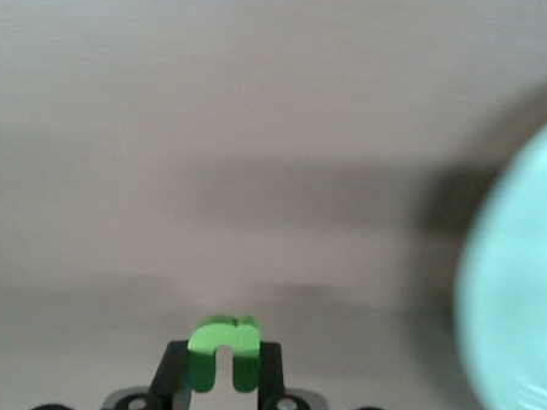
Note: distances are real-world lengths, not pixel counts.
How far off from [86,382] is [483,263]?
0.650ft

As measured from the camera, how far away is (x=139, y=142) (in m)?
0.20

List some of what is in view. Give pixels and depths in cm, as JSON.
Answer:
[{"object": "green plate", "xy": [545, 393], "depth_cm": 23.5}]

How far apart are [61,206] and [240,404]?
0.434ft

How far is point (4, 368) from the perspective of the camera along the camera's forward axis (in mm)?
228

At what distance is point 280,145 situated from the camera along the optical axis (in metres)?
0.21

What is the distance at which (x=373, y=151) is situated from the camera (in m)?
0.21

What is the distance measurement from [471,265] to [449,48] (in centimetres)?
9.2

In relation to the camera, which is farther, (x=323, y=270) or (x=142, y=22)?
(x=323, y=270)

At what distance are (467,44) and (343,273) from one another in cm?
11.5

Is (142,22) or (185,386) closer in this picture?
(185,386)

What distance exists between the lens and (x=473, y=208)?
0.715 ft

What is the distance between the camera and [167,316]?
8.85 inches

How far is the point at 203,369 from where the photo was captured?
15.2cm

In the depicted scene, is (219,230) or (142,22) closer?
(142,22)

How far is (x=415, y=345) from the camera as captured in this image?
9.22 inches

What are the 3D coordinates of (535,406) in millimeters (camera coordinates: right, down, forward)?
(128, 99, 232)

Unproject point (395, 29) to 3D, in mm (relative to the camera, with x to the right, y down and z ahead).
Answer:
(51, -74, 197)
